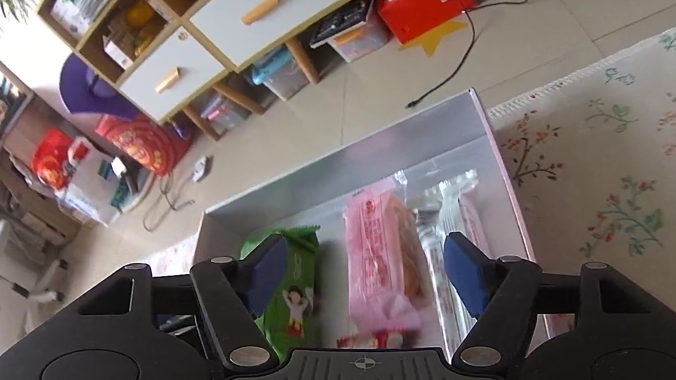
Q1. Grasp planning: width of the pink packet at (378,224)?
(a) 27.5 centimetres (b) 7.6 centimetres (c) 14.5 centimetres (d) 4.0 centimetres
A1. (d)

Q2. For the log: distance between the pink packet at (378,224) and the green packet at (287,323)?
(a) 14.9 centimetres (b) 26.3 centimetres (c) 8.4 centimetres (d) 46.6 centimetres
A2. (c)

